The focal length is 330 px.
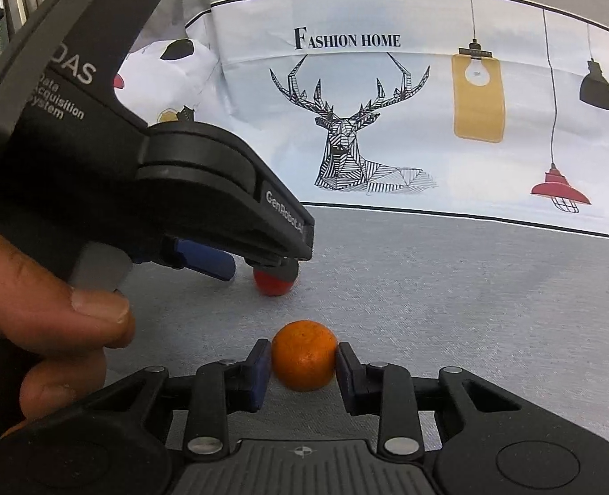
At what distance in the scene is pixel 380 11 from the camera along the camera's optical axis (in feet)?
1.055

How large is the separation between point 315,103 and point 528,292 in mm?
320

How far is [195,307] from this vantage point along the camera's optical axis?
0.233 meters

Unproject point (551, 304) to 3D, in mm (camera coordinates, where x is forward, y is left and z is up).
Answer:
(191, -179, -38)

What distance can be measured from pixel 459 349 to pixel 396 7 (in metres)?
0.376

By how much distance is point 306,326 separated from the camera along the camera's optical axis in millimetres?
140

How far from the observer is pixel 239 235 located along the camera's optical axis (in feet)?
0.390

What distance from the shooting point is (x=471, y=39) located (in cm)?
30.6

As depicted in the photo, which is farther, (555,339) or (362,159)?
(362,159)

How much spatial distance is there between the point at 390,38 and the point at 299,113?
0.152m

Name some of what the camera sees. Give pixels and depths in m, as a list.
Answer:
- red fruit (272, 286): 0.223 m
- orange (305, 355): 0.129 m

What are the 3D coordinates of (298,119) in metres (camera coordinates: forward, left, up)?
(0.399, 0.007, 0.161)

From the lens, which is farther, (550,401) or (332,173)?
(332,173)

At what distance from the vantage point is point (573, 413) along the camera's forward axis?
128mm

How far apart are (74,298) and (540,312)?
258 millimetres

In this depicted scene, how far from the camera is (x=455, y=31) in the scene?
0.308 metres

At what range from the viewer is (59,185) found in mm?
67

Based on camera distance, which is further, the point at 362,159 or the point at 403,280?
the point at 362,159
